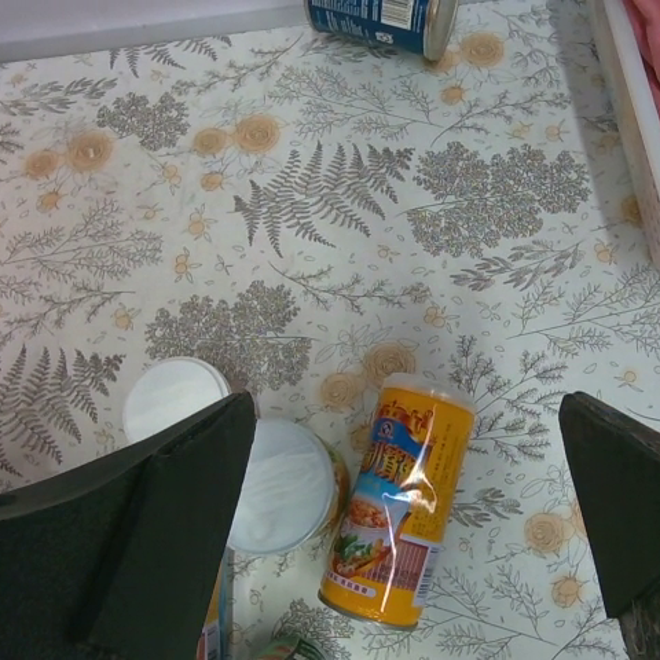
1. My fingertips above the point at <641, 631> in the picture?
yes
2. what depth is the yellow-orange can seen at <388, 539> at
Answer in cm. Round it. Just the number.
31
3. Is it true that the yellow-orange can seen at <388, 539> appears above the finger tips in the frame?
no
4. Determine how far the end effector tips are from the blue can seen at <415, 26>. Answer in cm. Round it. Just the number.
38
